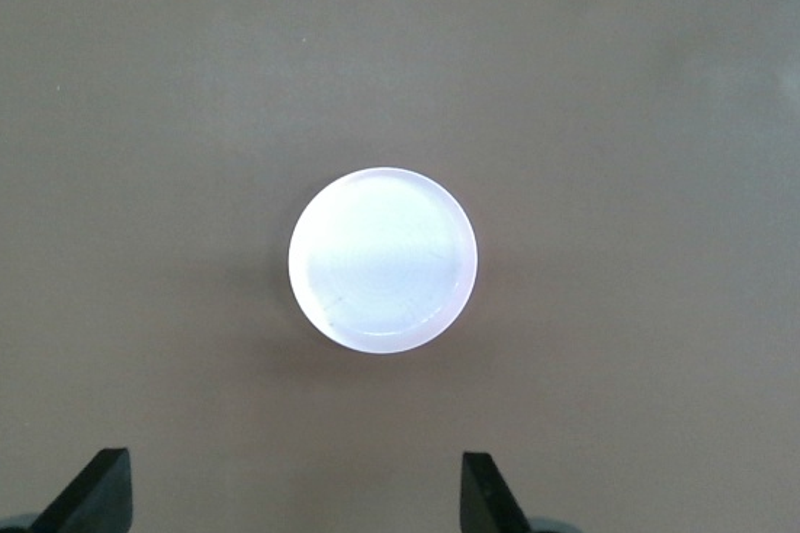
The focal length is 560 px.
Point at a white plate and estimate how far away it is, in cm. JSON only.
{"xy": [382, 244], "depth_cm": 56.3}
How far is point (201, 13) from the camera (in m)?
0.528
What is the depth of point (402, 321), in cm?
57.5
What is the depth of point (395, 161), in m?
0.553
